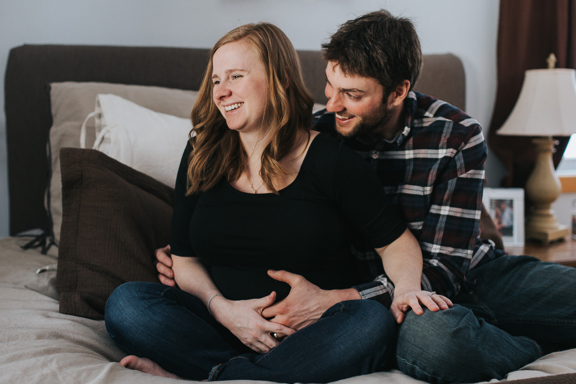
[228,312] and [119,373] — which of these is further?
[228,312]

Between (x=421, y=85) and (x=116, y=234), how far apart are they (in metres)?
1.55

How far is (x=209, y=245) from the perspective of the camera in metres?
1.07

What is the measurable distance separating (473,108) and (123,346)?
2.10 meters

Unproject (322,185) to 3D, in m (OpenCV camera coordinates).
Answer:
(0.08, -0.02, 1.05)

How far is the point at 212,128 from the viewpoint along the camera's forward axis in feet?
3.84

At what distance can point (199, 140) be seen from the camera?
1.16 m

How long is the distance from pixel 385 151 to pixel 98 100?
958mm

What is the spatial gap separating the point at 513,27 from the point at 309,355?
6.99ft

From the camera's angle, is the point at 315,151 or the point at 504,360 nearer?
the point at 504,360

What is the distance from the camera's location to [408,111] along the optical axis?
1.25 meters

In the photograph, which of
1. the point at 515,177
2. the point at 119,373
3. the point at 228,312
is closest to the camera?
the point at 119,373

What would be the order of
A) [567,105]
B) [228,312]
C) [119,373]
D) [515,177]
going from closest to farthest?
1. [119,373]
2. [228,312]
3. [567,105]
4. [515,177]

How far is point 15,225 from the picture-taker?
175 cm

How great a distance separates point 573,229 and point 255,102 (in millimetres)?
1894

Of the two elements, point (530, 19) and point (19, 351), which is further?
point (530, 19)

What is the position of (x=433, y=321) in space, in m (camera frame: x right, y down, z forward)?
(0.29, 0.25, 0.86)

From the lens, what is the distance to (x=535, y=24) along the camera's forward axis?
7.30 feet

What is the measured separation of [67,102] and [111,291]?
796mm

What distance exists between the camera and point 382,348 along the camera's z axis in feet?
2.80

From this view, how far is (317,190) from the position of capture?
1061mm

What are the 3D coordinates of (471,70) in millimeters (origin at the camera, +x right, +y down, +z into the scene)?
(967, -638, 2303)

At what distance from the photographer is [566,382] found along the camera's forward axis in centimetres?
69
